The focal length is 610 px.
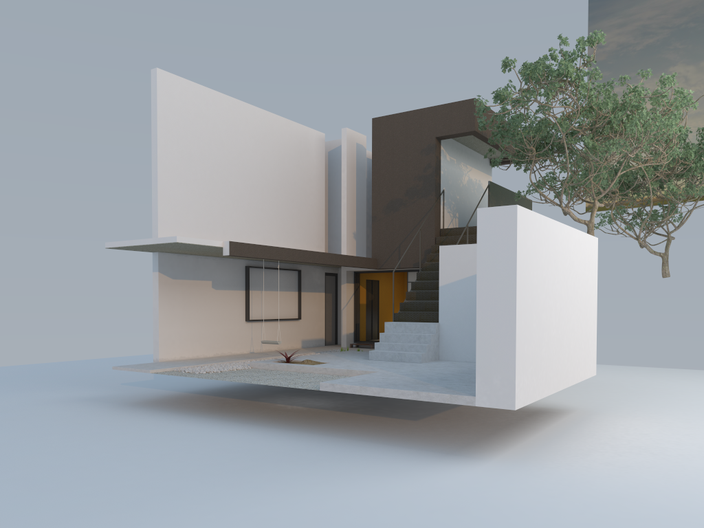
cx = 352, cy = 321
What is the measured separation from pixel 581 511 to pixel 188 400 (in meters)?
8.09

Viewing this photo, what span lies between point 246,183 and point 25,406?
21.8ft

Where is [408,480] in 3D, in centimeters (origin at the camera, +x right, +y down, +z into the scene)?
(60, 168, 640)

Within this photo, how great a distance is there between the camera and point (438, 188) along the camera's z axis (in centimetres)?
1443

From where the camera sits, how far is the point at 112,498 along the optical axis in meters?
5.82

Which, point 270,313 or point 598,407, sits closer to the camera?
point 598,407

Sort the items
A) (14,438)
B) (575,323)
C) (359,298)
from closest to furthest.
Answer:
1. (14,438)
2. (575,323)
3. (359,298)

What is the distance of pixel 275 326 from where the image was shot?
15.0 meters

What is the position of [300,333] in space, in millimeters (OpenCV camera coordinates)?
(-1352, 305, 15814)

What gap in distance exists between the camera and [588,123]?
13155 mm

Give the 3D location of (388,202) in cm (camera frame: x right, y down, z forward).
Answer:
(89, -293, 1497)

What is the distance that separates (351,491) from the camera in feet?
19.8

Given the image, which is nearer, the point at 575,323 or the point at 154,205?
the point at 575,323

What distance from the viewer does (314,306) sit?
16308 mm

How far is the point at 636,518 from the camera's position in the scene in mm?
5300

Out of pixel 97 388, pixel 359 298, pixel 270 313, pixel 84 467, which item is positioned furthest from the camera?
pixel 359 298

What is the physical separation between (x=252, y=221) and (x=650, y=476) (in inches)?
406

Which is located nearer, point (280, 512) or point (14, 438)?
point (280, 512)

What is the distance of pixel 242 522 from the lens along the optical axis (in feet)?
17.0

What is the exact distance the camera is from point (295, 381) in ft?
31.4

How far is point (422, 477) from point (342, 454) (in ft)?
4.37

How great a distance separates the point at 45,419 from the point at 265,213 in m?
7.02

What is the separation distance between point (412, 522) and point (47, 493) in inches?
141
